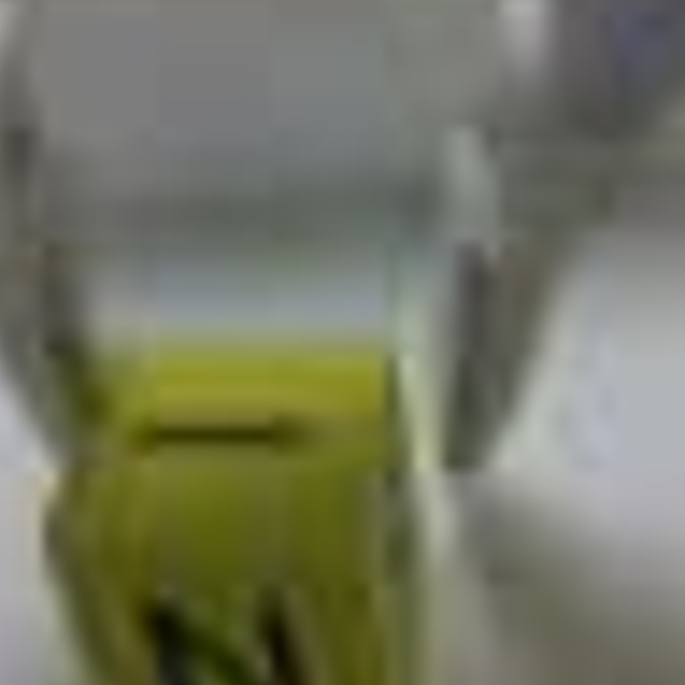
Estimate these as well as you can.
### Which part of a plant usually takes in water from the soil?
The roots

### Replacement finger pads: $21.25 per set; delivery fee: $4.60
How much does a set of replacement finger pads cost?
$21.25 per set

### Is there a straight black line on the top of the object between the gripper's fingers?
Yes, there is a straight black line on it.

### which one is more distant the spot at (21, 563) or the yellow block near (249, 535)
The spot at (21, 563)

### Can you tell how far the spot at (278, 249) is from the camera?
0.240 m

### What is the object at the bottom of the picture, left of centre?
A yellow block with black markings

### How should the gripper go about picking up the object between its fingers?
Centre the fingers on either side of it, then close them gently until both sides are held firmly before lifting.

